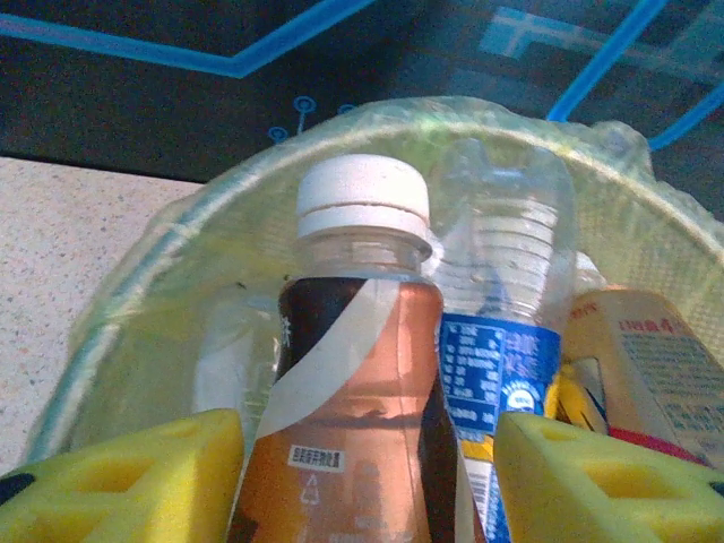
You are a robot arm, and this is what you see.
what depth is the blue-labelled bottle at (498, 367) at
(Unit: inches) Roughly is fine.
The distance from the camera to the blue-labelled bottle at (498, 367) is 5 inches.
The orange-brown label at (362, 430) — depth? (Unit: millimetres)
The camera is separated from the orange-brown label at (362, 430) by 81 millimetres.
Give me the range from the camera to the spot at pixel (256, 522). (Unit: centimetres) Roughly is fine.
Measured from the camera, the spot at pixel (256, 522) is 8 centimetres away.
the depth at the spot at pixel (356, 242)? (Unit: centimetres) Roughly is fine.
Seen from the camera, the spot at pixel (356, 242) lies at a depth of 10 centimetres.
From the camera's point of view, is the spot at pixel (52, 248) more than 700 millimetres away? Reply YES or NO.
NO
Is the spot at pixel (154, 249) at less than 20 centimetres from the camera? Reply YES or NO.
YES
